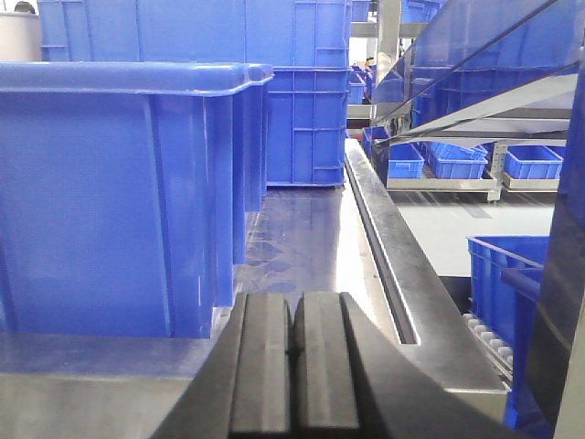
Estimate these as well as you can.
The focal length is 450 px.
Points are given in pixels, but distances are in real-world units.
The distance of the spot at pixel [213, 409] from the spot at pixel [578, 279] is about 22.4 cm.
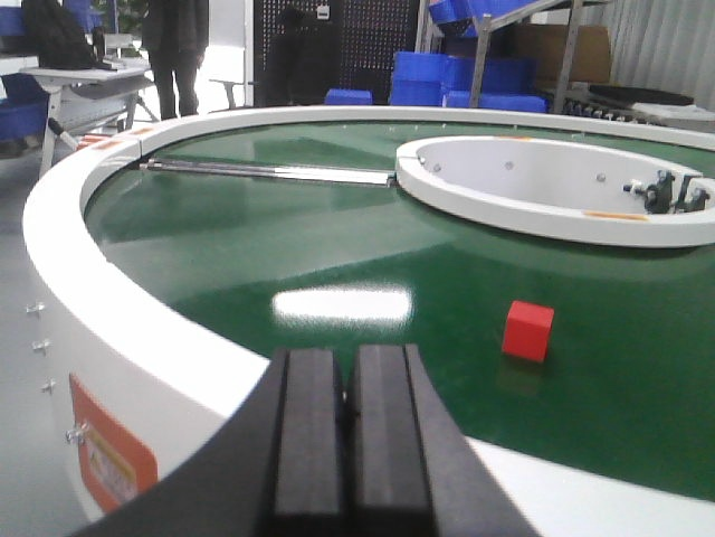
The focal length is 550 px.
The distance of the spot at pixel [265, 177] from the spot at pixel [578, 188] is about 73.1 cm.
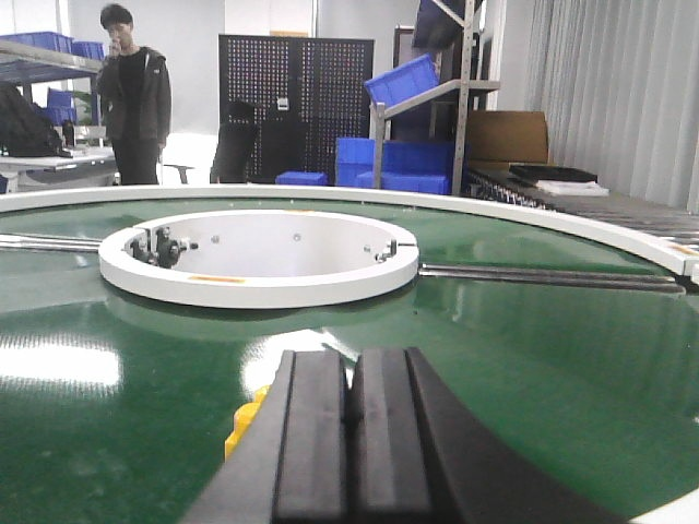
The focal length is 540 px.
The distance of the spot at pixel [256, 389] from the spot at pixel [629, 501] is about 32.9 cm.
